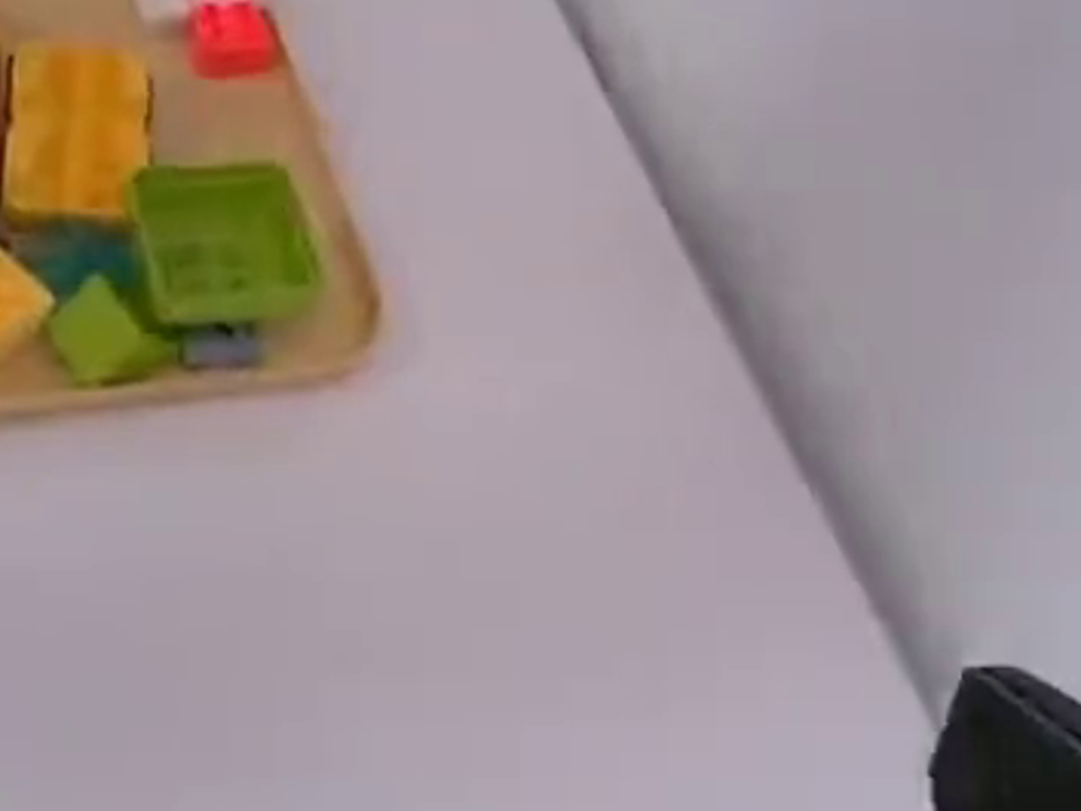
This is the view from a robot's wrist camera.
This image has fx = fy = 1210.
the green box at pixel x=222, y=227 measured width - 6.5 cm
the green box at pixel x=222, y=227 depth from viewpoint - 46.7 cm
